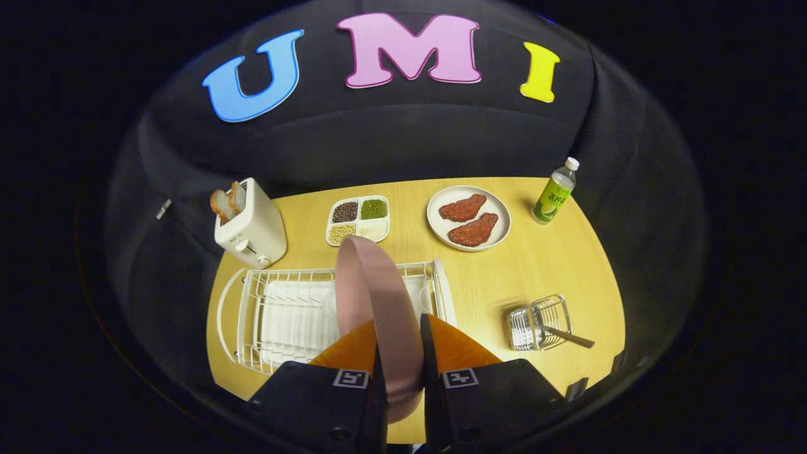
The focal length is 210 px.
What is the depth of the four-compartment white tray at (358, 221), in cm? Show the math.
Physical span ≈ 15.6 cm
Edge pixels: (327, 223), (389, 216)
Apparent span = √((389 − 327)² + (223 − 216)²) = 62 px
Depth = focal length × physical span ÷ apparent span = 210 × 15.6 ÷ 62 = 52.8 cm
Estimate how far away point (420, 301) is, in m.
0.356
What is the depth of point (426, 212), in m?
0.506
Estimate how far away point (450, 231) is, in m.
0.447
